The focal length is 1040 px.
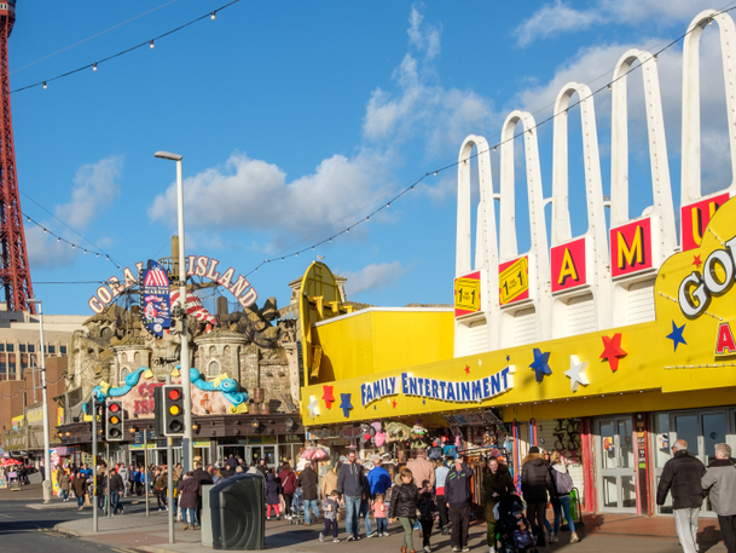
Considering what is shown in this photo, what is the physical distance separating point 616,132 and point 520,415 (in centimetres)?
651

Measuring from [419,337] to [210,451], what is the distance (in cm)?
1969

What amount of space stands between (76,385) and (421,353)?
28.6m

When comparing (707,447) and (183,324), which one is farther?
(183,324)

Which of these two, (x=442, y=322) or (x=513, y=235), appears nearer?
(x=513, y=235)

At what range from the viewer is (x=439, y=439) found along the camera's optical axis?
87.1ft

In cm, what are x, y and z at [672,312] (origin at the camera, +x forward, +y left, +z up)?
(1814, -525, -63)

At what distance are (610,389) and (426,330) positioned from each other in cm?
1038

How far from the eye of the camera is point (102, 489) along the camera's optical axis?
118ft

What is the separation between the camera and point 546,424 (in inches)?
895

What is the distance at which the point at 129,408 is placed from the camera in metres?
45.6

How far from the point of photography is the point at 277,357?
47362mm

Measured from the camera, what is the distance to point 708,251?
17473mm

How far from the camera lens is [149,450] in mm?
49261

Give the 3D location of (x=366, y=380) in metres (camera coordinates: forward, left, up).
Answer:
(28.14, 0.04, -2.82)

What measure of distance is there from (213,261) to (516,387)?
967 inches

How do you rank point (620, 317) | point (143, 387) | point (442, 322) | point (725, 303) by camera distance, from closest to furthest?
point (725, 303) → point (620, 317) → point (442, 322) → point (143, 387)

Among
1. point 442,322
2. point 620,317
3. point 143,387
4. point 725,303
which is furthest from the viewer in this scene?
point 143,387

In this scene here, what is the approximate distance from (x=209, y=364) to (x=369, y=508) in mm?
26226

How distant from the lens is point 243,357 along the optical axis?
46689mm

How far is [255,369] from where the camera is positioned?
153 feet

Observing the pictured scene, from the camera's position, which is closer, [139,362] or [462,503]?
[462,503]

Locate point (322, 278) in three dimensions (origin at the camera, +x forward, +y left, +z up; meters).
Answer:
(33.04, 1.46, -0.08)
